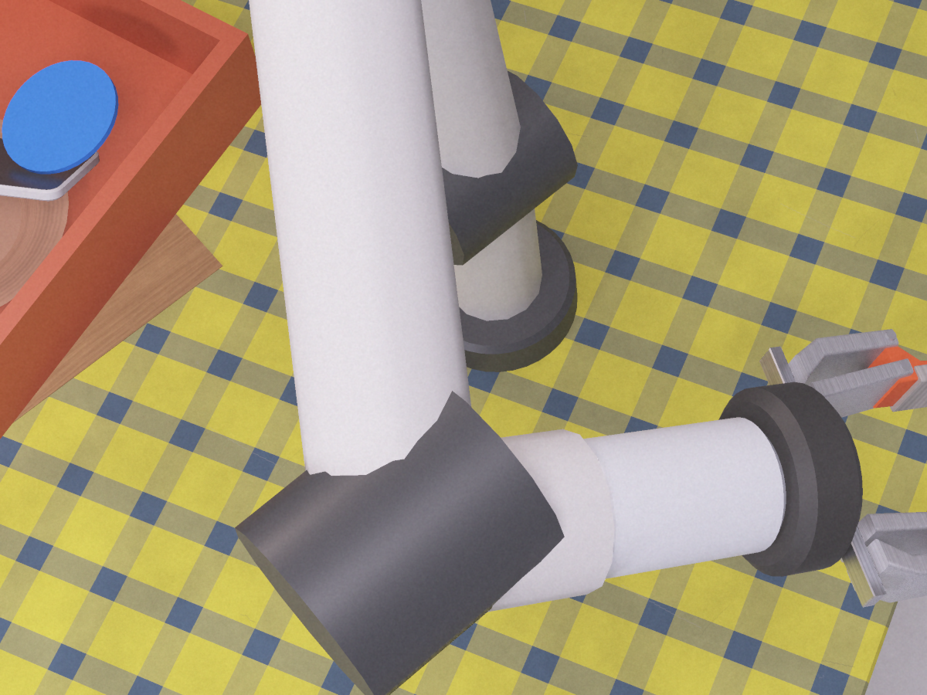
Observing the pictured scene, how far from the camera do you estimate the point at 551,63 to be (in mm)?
1326

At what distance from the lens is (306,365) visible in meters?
0.653

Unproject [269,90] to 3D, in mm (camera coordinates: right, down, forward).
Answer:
(-68, -91, 659)

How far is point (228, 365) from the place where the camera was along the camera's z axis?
124.4 cm

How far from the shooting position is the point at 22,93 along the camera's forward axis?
50.51 inches

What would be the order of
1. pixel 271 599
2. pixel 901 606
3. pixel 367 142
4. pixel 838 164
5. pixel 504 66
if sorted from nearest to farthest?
pixel 367 142 → pixel 504 66 → pixel 271 599 → pixel 838 164 → pixel 901 606

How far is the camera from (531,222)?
44.54 inches

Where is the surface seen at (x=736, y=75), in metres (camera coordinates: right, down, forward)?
(0.191, -0.190, 1.307)

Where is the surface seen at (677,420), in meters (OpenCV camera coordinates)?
(0.137, 0.047, 1.197)

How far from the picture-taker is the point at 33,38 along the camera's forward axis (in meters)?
1.373

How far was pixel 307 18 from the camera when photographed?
2.119ft

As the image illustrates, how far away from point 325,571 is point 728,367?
24.74 inches

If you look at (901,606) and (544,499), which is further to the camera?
(901,606)

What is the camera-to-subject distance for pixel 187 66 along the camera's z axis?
134.0cm

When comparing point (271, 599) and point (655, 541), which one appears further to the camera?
point (271, 599)

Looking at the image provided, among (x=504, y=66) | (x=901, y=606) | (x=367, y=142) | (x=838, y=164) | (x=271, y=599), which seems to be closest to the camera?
(x=367, y=142)

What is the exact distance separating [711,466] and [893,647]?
125.0 centimetres

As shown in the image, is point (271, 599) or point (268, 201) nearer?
point (271, 599)

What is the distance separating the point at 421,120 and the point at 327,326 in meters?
0.080

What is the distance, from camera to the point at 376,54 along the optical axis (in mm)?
648

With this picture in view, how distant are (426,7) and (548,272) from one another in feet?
1.043

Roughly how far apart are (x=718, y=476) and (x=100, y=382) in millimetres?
651

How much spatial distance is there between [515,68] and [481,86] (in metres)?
0.343
